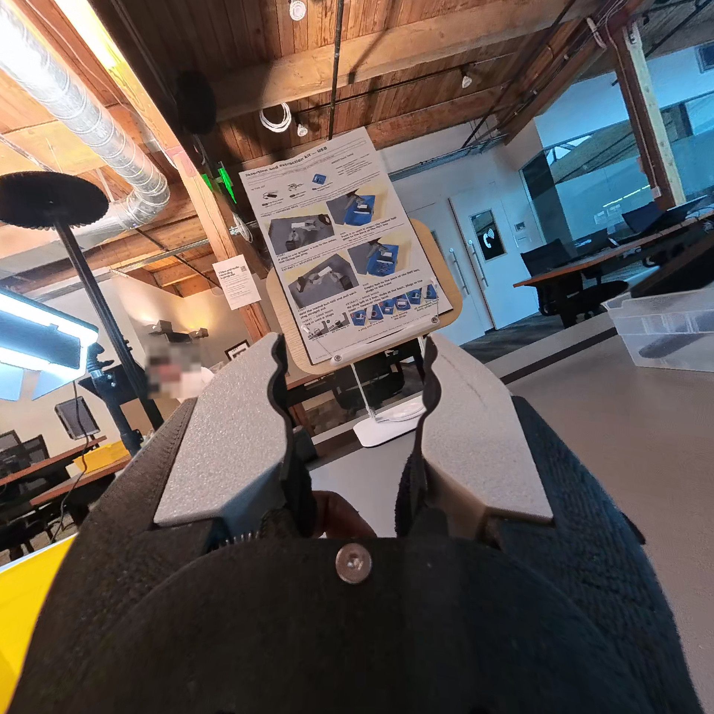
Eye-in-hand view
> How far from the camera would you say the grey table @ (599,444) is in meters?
0.30 m
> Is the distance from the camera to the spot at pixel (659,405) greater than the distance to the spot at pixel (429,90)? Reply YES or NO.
NO
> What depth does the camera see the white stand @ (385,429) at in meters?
0.55 m
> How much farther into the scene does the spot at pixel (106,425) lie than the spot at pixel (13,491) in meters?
1.90 m
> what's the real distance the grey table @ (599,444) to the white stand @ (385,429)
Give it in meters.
0.32 m
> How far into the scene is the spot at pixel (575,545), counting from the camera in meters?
0.05 m
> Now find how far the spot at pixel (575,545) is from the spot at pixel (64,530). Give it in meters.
3.45 m
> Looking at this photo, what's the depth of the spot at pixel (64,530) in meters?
2.30 m
